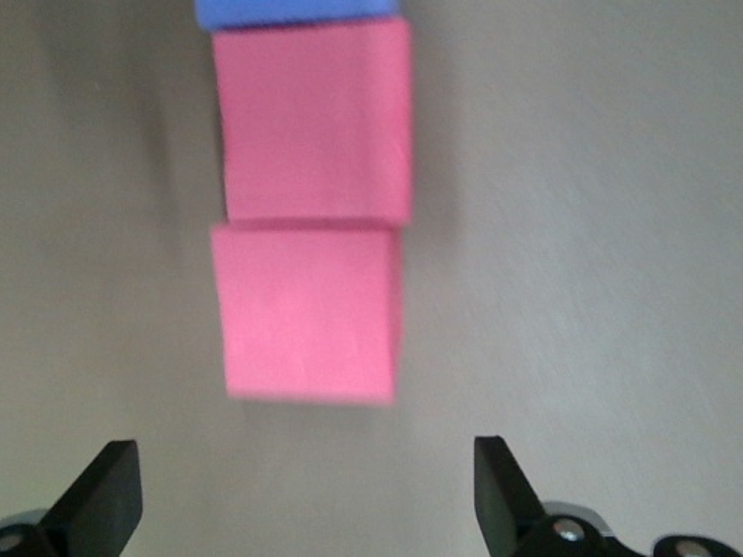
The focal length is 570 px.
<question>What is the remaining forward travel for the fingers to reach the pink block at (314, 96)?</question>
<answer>about 1.2 cm</answer>
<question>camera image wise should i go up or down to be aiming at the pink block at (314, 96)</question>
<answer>up</answer>
